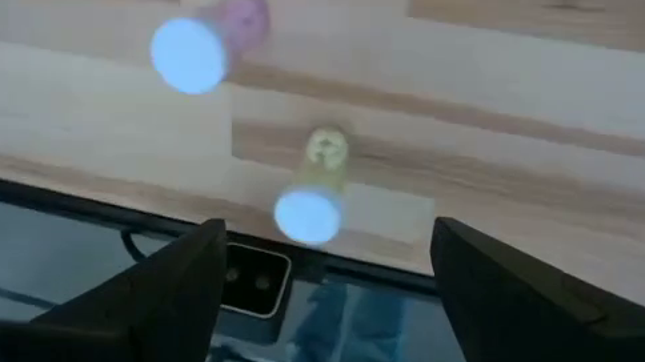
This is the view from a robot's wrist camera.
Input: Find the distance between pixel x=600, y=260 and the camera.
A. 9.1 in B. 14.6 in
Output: A
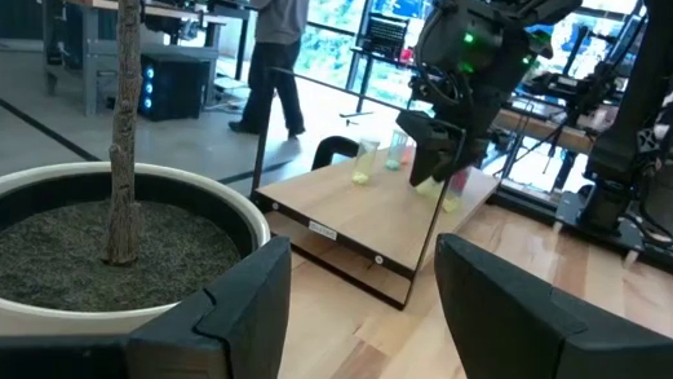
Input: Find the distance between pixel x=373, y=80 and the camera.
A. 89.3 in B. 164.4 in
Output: B
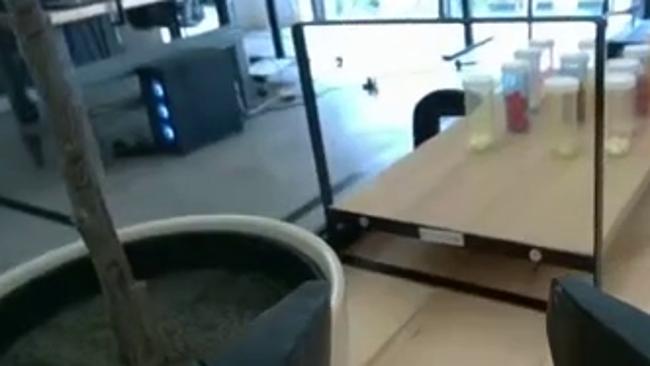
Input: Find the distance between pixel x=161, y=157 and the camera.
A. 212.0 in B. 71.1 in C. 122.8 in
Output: C
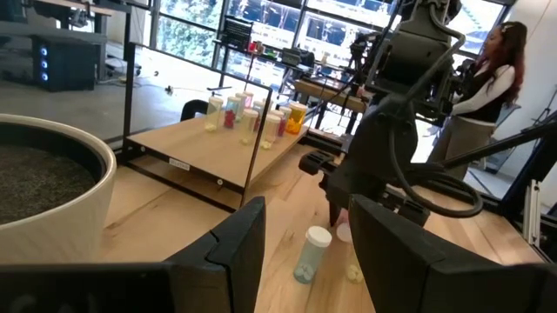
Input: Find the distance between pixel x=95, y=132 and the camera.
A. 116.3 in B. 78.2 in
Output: B
